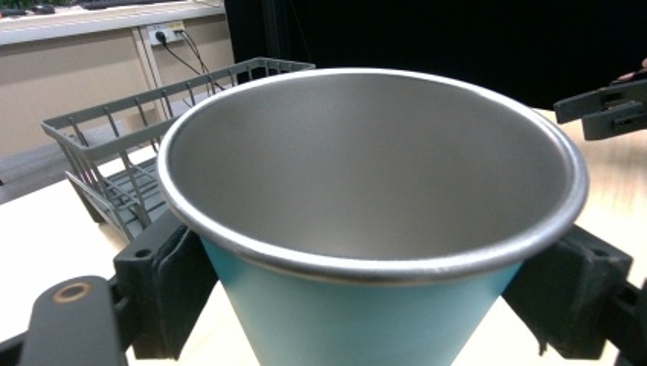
Which one is closer to the lens, the cup @ [366, 160] or the surface at [618, 63], in this image? It may not be in the frame, in which case answer "n/a".
Answer: The cup @ [366, 160].
Depth-wise, how much farther is the surface at [605, 95] than the surface at [589, 244]? (in millimetres) Roughly is fine. Say it as you would aloud.
Answer: Two hundred sixty-two millimetres.
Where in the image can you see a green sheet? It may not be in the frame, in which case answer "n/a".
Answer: n/a
So how far away from us is the surface at [614, 269] in this picture? (in millimetres) Roughly is fine. Say it as you would aloud.
Answer: Sixty-three millimetres.
